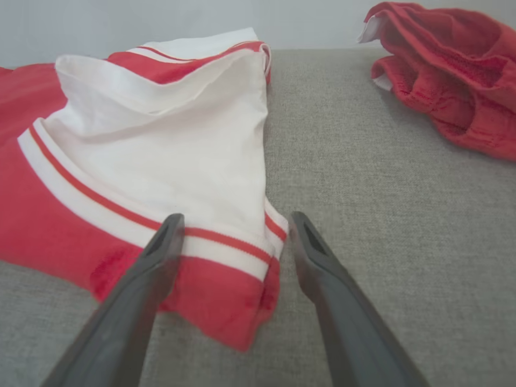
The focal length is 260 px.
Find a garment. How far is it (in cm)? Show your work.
Position in the image: (499, 90)
Edges: (460, 146), (499, 23)
Span in pixels = sqrt((499 - 460)^2 + (146 - 23)^2) = 129 px
Physical span: about 6.1 cm
Distance = focal length * physical span / span in pixels = 260 * 6.1 / 129 = 12.3 cm
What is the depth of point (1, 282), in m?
0.12
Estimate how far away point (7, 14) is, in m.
0.45
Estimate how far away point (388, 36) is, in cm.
19.3
